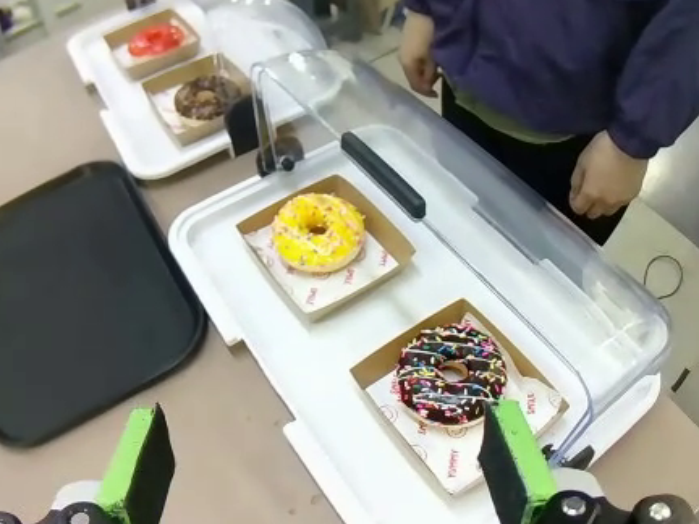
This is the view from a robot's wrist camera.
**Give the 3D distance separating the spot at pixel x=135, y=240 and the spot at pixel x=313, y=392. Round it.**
0.28 m

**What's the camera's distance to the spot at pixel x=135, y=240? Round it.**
0.63 m

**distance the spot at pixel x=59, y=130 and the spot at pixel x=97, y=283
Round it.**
0.33 m

